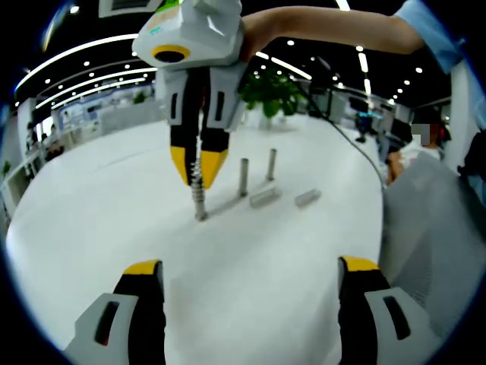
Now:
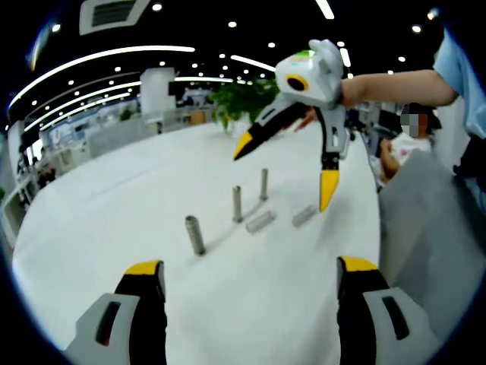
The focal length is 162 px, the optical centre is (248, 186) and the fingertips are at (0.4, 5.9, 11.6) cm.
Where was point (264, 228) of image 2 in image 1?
[268, 204]
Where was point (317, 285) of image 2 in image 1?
[316, 267]
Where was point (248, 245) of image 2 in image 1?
[251, 218]
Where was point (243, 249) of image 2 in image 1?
[245, 222]
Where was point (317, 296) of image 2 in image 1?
[319, 282]
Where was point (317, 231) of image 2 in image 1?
[319, 216]
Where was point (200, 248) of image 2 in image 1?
[203, 214]
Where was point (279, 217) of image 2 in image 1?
[283, 195]
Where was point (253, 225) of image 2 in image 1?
[257, 200]
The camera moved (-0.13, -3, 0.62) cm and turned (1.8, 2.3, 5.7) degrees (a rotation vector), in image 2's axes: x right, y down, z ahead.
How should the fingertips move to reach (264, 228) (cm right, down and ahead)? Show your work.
Match in image 1: (268, 204)
Lens distortion: small
With the camera's turn undone = (268, 204) rotated by (-1.8, -2.3, -5.7) degrees = (263, 207)
Shift in y = 207 - 228 = -21 px
Pixels from centre = 207 - 186 = 21 px
Depth = (focal length × move down - pixels from centre × move ahead) / shift = (162 × (-3) - 21 × 0.62) / (-21) = (-486 - 13.02) / (-21) = -499.02 / (-21) = 23.8 cm
Right of the camera ≈ 2.5 cm
Down from the camera ≈ 6.4 cm
Offset = (right, down, depth) - fingertips = (2.5, 6.4, 23.8) - (0.4, 5.9, 11.6) = (2.1, 0.5, 12.2) cm
Between the fingers? no
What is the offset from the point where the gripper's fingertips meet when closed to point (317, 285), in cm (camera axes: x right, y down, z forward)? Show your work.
Match in image 1: (316, 267)
Lens distortion: too large to triangulate
Depth ≈ 14.4 cm
Right of the camera ≈ 7.7 cm
Down from the camera ≈ 11.1 cm
Offset = (right, down, depth) - fingertips = (7.7, 11.1, 14.4) - (0.4, 5.9, 11.6) = (7.3, 5.2, 2.8) cm
Between the fingers? no
